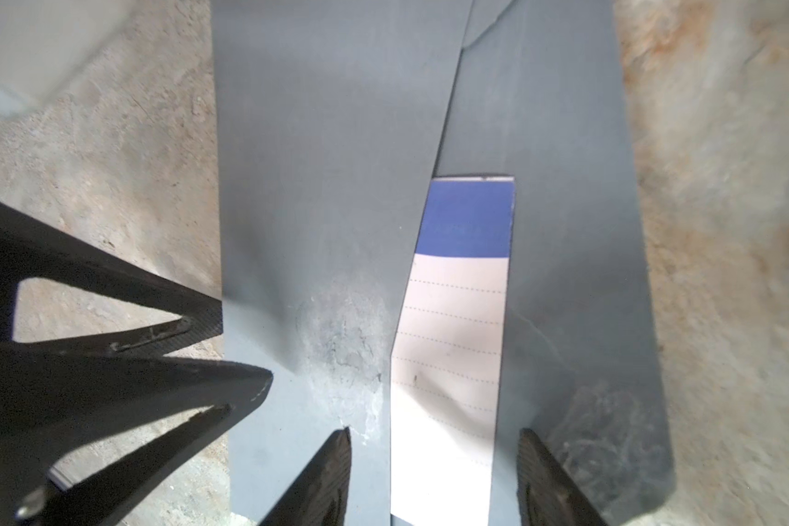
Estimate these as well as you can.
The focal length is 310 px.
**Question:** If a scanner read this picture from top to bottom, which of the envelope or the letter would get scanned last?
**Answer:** the letter

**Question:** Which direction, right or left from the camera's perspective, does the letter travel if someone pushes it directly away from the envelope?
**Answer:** right

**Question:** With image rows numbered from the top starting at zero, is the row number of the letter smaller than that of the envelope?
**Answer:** no

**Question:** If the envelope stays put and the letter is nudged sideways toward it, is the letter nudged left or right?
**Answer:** left

